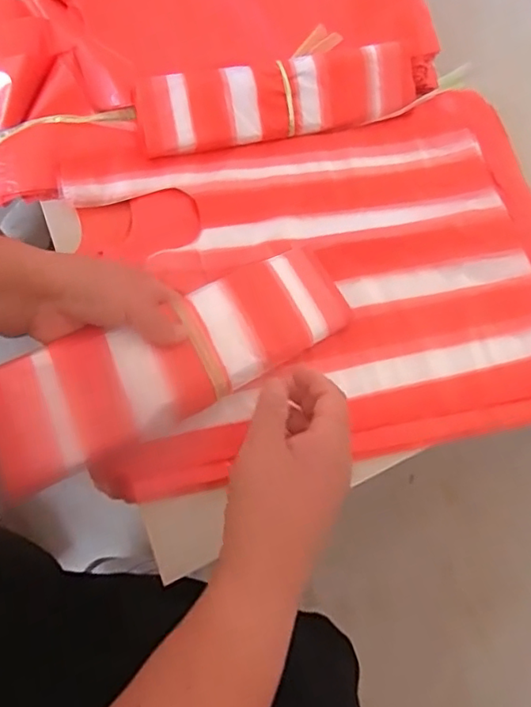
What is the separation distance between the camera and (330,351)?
50.5 cm

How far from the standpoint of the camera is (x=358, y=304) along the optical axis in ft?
1.737

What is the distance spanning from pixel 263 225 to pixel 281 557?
0.290 meters

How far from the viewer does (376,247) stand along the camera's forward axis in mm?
542

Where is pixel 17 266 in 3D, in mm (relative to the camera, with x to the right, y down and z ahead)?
(-173, -64, 362)

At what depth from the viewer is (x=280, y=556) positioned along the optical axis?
0.367 m

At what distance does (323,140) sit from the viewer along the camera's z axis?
0.556 meters

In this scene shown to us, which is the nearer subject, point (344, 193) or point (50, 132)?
point (50, 132)

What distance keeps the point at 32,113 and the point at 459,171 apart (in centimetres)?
45.8

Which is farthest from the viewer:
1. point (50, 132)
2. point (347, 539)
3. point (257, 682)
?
point (347, 539)

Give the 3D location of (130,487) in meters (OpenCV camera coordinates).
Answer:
(-0.108, 0.092, 0.457)

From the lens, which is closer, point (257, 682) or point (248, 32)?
point (257, 682)

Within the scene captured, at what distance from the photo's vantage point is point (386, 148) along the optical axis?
0.572m

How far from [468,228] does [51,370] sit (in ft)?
1.387

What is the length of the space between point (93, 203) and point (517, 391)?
424 millimetres

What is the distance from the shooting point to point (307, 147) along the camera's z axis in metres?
0.551

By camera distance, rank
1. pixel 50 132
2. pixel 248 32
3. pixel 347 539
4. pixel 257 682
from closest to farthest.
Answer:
pixel 257 682 → pixel 50 132 → pixel 248 32 → pixel 347 539

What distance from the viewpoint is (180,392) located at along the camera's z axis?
435 millimetres

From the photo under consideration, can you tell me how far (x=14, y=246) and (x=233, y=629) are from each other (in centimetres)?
27.2

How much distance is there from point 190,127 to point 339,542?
2.115 feet

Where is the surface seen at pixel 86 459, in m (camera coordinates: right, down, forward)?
(-0.126, 0.064, 0.399)

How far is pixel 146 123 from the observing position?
0.491m
